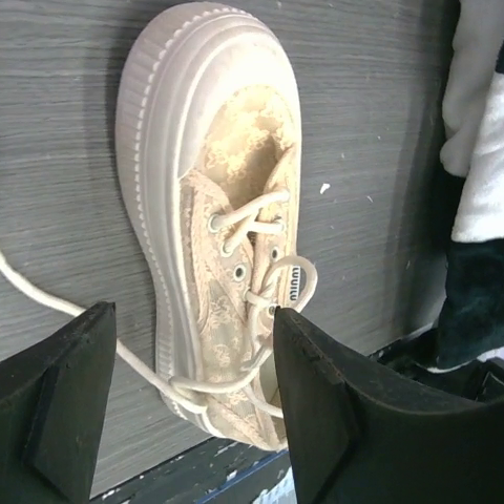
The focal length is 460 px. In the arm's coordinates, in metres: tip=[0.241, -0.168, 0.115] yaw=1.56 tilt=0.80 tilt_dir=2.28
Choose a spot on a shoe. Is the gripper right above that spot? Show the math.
Shoe: pixel (208, 99)
Going straight down, the gripper lands at: (69, 231)
Error right in the picture ≈ 0.043 m
Error up in the picture ≈ 0.062 m
Picture right, in the arm's axes = (cos(yaw), sin(yaw)) = (cos(1.56), sin(1.56)) = (0.011, 1.000)
Picture up, in the arm's axes = (-sin(yaw), cos(yaw)) = (-1.000, 0.011)
Move = error right × picture right + error up × picture up = 0.043 × (0.011, 1.000) + 0.062 × (-1.000, 0.011) = (-0.062, 0.044) m
Target = tip + move = (0.241, -0.168) + (-0.062, 0.044) = (0.179, -0.124) m
Length of the move = √((-0.062)² + 0.044²) = 0.076 m
Lined up (within 0.02 m)? 0.076 ≥ 0.02, so no
